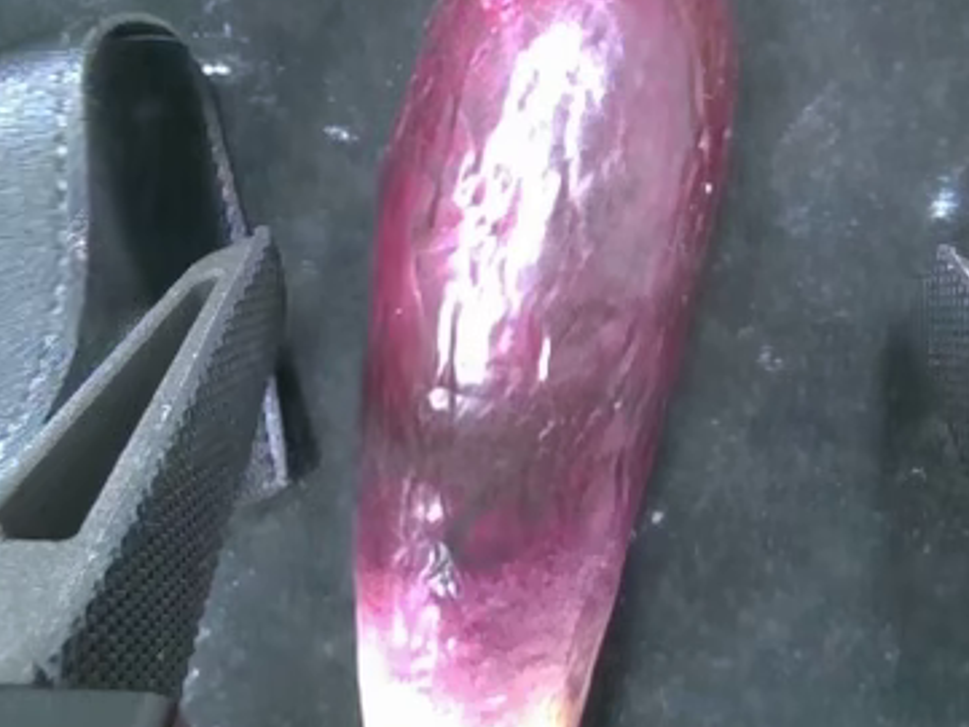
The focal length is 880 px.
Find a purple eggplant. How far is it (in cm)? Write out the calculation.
Location: (527, 307)
Opposite edges: (371, 305), (676, 371)
Size in pixels = √((676 - 371)² + (371 - 305)²) = 312 px
True size ≈ 4.1 cm
Distance from the camera = focal length × true size / size in pixels = 880 × 4.1 / 312 = 11.6 cm
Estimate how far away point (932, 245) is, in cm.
14.3
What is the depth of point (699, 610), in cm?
14.7
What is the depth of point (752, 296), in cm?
14.3
